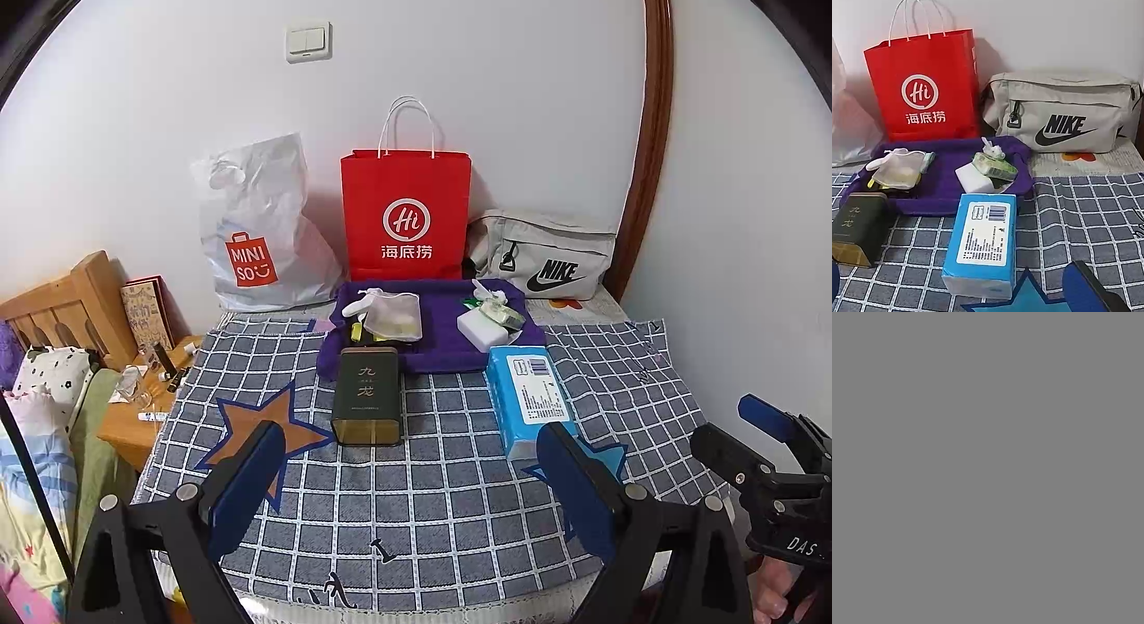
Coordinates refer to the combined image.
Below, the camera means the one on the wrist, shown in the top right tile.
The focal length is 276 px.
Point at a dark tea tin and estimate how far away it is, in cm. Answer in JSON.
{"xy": [857, 229], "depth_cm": 40.9}
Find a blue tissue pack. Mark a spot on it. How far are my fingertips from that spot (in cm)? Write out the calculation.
Where the fingertips would meet: pixel (954, 260), depth ≈ 12.9 cm
Blue tissue pack: pixel (984, 242), depth ≈ 36.4 cm
Forward = object depth − fingertip depth = 36.4 − 12.9 = 23.5 cm
Right of the fingertips ≈ 4.2 cm
Down from the fingertips ≈ 4.2 cm
Total distance = √(forward² + right² + down²) = √(23.5² + 4.2² + 4.2²) = 24.2 cm
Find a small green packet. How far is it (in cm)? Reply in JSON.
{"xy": [995, 166], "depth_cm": 49.1}
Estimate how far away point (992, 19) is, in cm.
57.3
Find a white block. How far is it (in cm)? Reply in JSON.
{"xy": [973, 176], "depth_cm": 51.3}
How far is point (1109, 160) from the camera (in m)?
0.561
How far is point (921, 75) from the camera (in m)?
0.564
